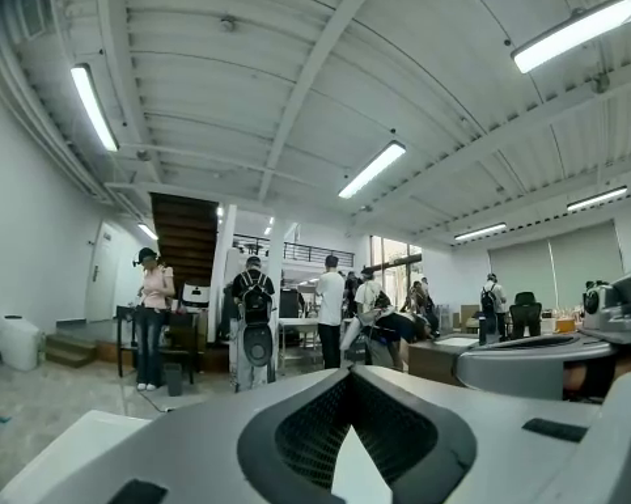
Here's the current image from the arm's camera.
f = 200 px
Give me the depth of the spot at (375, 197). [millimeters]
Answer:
Approx. 3263 millimeters.
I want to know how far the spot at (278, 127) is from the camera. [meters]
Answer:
Approx. 2.05 meters.
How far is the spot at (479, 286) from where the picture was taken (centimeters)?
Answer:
Approx. 413 centimeters.
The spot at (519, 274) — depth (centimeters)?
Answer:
Approx. 335 centimeters.
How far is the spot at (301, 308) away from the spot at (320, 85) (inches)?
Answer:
Approx. 135 inches.
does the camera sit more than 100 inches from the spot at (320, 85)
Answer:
No.
